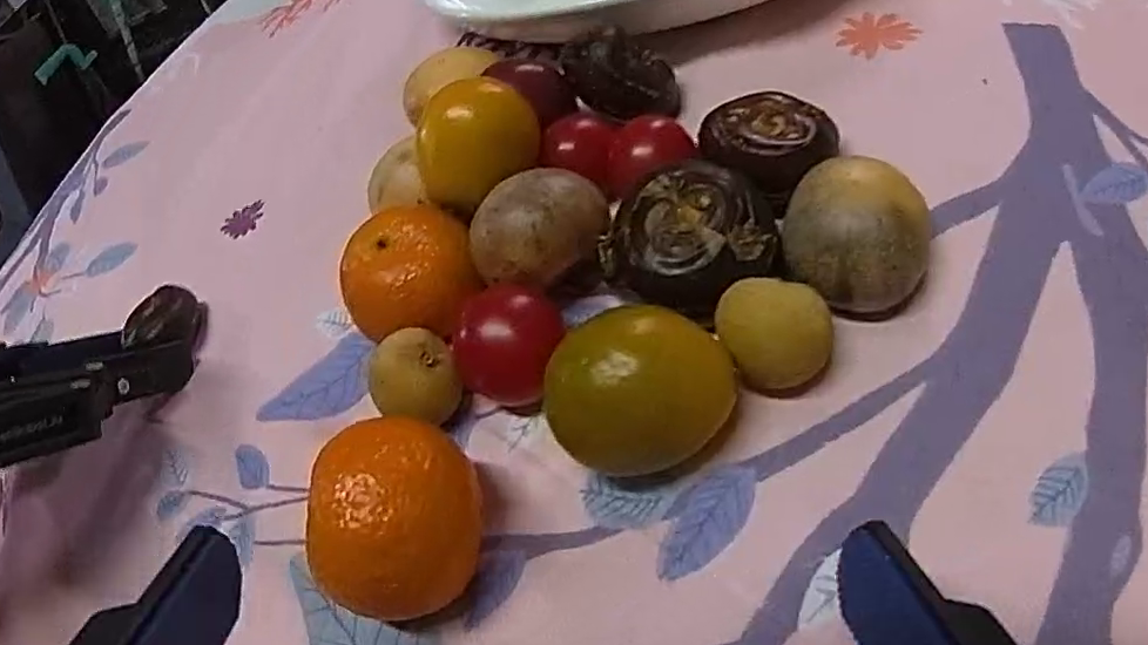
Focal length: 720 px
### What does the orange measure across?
3.9 centimeters

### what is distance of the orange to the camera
14.2 centimeters

